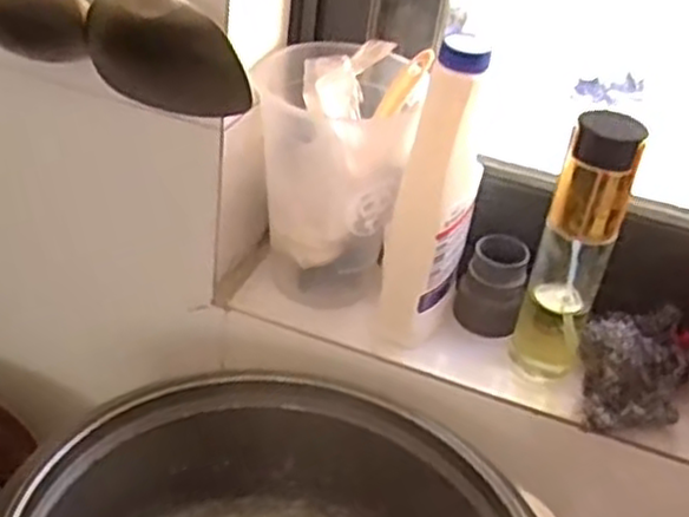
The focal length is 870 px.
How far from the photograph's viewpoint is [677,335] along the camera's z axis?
594 millimetres

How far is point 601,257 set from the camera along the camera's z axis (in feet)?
1.749

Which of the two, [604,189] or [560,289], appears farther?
[560,289]

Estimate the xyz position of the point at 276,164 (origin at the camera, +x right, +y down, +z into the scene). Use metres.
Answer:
(-0.044, -0.061, 0.564)

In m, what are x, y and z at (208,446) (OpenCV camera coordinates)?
(-0.092, 0.127, 0.582)

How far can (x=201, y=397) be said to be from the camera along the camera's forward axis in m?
0.545

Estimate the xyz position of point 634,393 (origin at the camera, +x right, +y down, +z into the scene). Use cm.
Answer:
(18.1, 8.5, 55.3)

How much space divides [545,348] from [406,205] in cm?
14.7

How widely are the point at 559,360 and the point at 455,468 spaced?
116 millimetres

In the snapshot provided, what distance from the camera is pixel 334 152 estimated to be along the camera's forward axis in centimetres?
54.1

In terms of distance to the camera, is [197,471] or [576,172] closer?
[576,172]

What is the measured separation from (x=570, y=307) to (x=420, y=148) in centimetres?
14.5

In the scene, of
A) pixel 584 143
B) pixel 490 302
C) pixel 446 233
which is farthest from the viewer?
pixel 490 302

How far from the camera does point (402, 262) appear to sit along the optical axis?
561 millimetres

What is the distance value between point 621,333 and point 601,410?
57 millimetres

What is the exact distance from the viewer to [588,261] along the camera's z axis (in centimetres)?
53.9

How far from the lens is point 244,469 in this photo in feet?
1.943

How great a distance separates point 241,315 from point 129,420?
4.97 inches

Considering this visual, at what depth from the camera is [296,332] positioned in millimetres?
612

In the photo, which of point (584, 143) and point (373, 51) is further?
point (373, 51)

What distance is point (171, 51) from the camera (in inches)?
19.59

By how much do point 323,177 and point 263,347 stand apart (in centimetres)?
14.0

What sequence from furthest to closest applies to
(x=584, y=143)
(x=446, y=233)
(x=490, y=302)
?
(x=490, y=302) → (x=446, y=233) → (x=584, y=143)
